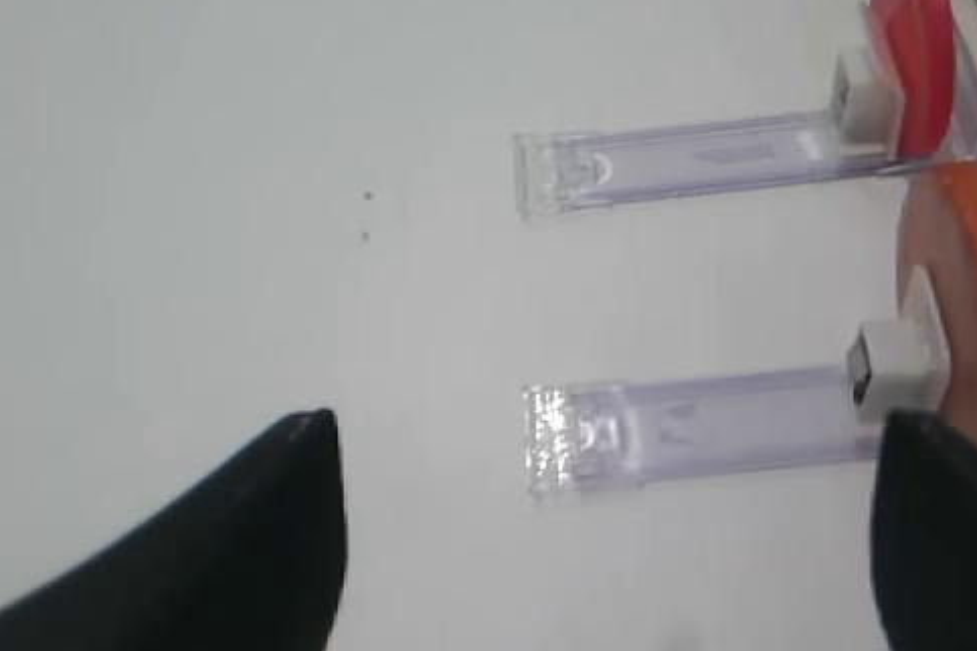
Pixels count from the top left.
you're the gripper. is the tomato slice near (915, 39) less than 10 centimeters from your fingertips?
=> no
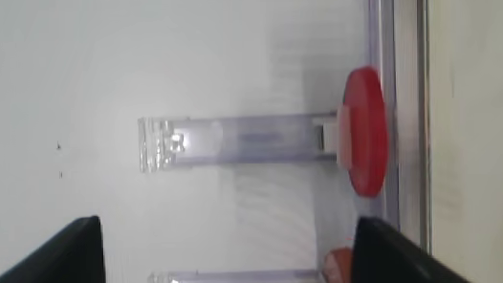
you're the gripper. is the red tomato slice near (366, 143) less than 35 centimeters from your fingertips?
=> yes
